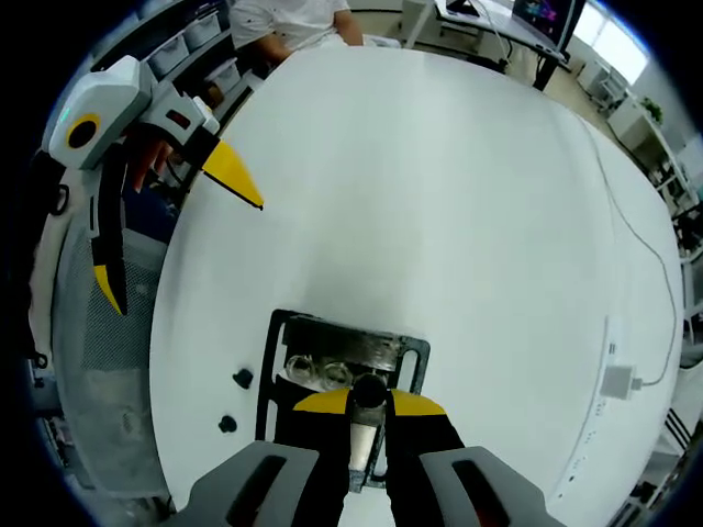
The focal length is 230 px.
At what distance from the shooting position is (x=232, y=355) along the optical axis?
0.623 ft

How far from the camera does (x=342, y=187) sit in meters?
0.216

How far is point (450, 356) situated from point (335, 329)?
0.104m

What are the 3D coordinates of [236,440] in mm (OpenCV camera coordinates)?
(-131, 168, 173)

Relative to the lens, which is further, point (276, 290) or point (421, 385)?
point (276, 290)

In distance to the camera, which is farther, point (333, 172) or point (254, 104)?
point (254, 104)

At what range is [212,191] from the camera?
0.745 feet

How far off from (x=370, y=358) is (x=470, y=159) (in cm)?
23.1

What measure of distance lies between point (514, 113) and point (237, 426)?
54.7cm

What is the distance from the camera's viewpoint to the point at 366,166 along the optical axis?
0.219 meters

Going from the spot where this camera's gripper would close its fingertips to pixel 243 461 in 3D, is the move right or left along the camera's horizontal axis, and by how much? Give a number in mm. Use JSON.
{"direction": "left", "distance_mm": 37}

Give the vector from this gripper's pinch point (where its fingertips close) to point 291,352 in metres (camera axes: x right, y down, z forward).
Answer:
(-0.052, -0.012, 0.021)

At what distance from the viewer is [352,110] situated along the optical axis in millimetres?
239

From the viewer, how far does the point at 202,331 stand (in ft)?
0.642

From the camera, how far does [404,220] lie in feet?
0.677

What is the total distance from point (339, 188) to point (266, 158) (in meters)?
0.105

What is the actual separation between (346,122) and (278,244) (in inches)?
6.66

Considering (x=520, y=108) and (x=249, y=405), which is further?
(x=520, y=108)

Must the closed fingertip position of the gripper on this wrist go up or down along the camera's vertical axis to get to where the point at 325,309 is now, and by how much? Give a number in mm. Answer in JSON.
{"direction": "up", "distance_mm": 36}

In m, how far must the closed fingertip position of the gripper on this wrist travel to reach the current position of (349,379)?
0.016

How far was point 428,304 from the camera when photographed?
19.1 cm

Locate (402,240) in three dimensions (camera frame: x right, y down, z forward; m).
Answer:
(0.035, -0.034, 0.203)

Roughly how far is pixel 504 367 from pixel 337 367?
15.5cm

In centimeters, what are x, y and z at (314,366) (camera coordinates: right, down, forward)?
(-3.1, 5.6, 14.0)

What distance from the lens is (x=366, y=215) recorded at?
0.209 m
